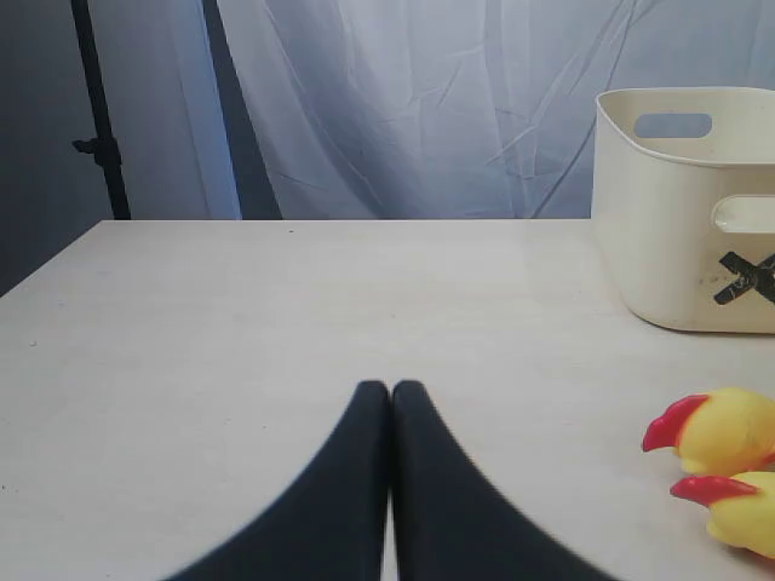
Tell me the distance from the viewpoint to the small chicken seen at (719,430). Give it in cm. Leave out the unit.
32.1
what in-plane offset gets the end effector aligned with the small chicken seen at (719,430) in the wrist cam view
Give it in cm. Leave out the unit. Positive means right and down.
[17.6, 12.4]
